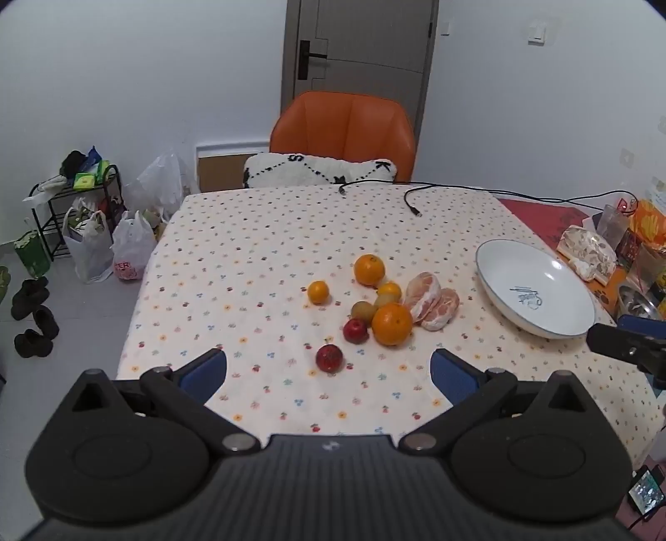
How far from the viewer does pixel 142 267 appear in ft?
4.463

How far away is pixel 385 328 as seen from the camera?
0.977 feet

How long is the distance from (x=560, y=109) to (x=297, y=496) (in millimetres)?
1316

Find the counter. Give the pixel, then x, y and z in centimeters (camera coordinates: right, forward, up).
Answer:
(249,265), at (-10.7, 39.7, 1.6)

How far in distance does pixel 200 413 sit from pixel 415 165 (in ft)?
6.846

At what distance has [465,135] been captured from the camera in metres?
1.385

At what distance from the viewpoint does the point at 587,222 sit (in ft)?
1.994

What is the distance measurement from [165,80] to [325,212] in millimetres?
1491

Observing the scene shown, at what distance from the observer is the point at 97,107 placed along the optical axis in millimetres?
1184

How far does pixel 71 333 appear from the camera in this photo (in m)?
1.100

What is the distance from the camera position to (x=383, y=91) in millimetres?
1592

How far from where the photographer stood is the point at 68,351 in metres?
1.024

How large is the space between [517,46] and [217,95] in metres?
1.527

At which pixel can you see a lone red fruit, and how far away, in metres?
(329, 358), 0.276 metres

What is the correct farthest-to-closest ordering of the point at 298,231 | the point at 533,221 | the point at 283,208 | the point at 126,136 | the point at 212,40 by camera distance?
1. the point at 126,136
2. the point at 212,40
3. the point at 533,221
4. the point at 283,208
5. the point at 298,231

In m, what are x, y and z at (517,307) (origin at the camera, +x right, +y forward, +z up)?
(0.256, 0.368, -0.040)

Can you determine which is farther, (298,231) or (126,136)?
(126,136)

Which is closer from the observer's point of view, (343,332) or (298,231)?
(343,332)

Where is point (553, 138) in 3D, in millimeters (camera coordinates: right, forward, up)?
(847, 860, 528)
